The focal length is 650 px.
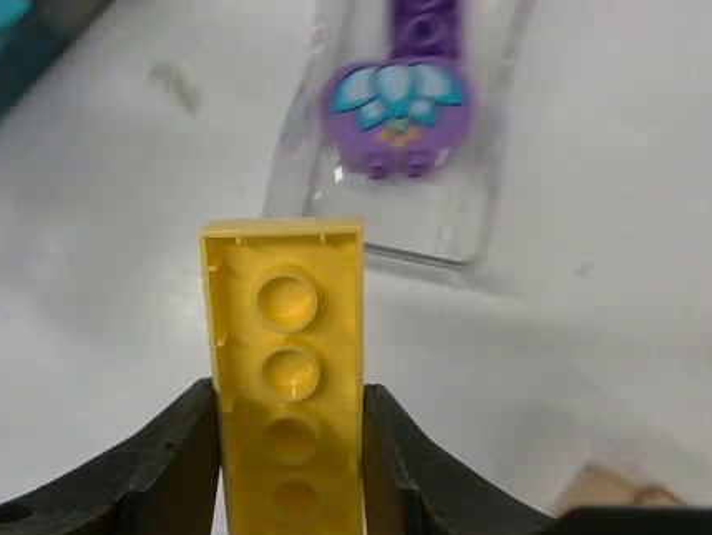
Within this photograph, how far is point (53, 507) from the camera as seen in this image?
74mm

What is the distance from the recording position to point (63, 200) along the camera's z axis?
0.989 feet

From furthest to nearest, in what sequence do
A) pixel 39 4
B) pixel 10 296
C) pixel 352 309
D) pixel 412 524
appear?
1. pixel 10 296
2. pixel 39 4
3. pixel 352 309
4. pixel 412 524

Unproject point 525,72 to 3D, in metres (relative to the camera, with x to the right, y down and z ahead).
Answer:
(0.076, -0.088, 0.305)

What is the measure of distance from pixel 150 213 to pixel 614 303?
21.4 cm

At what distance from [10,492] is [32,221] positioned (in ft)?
0.419

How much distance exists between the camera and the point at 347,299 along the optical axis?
132 millimetres

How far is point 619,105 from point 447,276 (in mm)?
109

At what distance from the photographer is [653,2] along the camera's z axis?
0.307 meters

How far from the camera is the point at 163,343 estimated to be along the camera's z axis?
294 millimetres

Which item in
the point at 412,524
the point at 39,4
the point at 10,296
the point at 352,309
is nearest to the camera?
the point at 412,524

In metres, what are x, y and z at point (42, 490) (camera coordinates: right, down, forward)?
(-0.041, 0.029, 0.080)

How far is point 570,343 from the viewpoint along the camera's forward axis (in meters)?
0.292

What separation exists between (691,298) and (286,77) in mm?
207

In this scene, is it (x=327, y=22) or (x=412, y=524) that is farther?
(x=327, y=22)

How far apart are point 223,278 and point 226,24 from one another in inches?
8.48

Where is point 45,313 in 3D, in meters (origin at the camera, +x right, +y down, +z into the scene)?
(-0.146, 0.021, 0.296)

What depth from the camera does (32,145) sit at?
11.98 inches

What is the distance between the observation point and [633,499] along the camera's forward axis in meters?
0.284

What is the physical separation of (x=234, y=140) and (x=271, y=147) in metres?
0.017

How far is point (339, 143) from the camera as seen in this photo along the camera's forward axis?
10.53 inches

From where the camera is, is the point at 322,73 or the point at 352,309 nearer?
the point at 352,309
